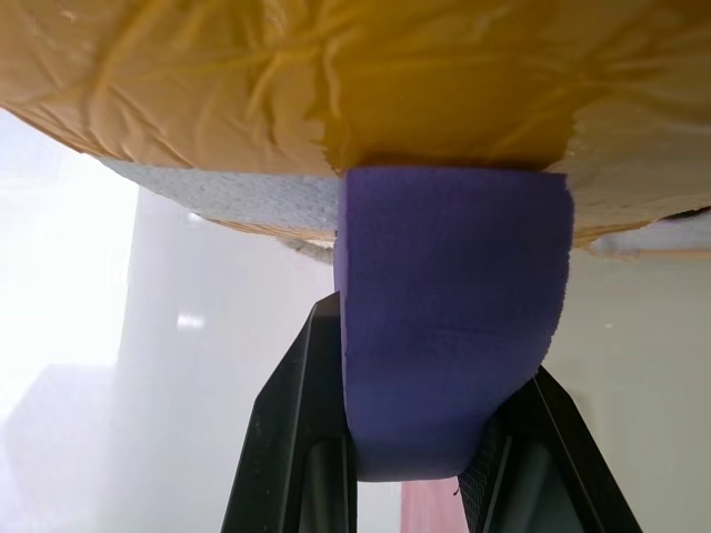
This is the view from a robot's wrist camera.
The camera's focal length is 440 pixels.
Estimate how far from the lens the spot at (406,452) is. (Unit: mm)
68 millimeters.

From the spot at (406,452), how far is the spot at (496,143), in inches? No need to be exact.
2 inches.

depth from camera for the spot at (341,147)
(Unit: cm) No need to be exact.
6 centimeters.

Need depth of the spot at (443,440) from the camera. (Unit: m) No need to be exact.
0.07 meters.

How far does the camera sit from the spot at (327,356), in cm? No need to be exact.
7 centimeters.

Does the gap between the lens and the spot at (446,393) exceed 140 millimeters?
No.

